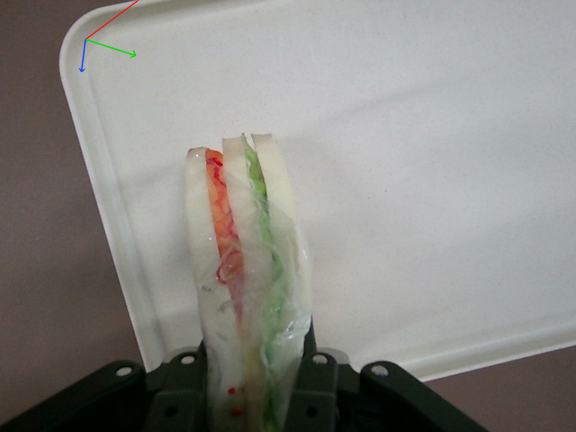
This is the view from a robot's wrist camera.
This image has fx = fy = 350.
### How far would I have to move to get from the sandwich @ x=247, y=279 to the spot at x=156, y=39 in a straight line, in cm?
16.8 centimetres

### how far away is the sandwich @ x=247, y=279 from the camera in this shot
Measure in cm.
12.6 centimetres

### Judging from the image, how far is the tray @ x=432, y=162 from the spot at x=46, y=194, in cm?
24.6 centimetres

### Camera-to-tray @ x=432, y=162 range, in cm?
22.5 centimetres

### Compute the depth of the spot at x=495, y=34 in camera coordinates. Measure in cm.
21.9 centimetres

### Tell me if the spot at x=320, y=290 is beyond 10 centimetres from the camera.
Yep

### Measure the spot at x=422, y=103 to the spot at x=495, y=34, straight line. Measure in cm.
6.2 centimetres

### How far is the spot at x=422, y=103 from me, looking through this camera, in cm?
22.1 centimetres

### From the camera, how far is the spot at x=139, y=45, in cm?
20.8 centimetres

